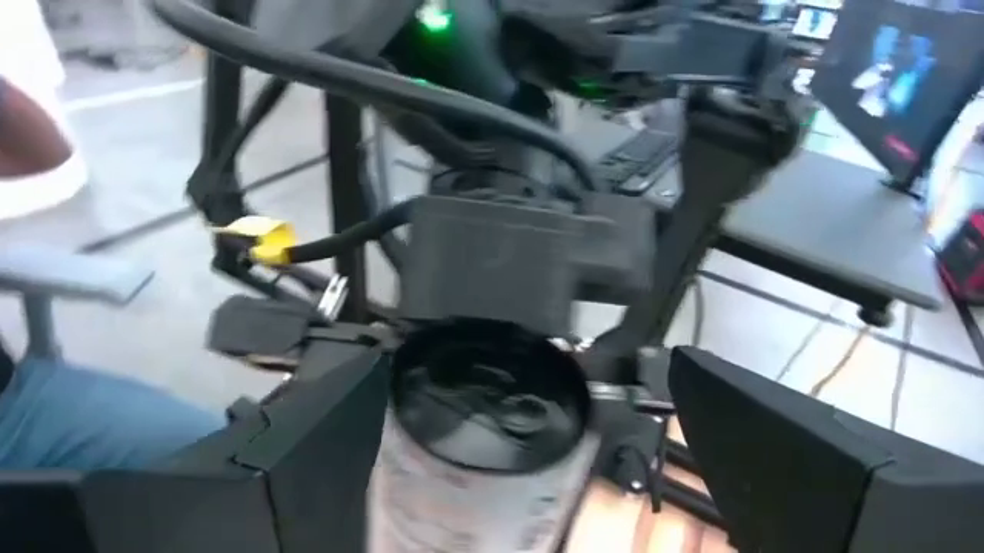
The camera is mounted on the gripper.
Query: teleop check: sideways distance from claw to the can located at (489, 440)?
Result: left by 11 millimeters
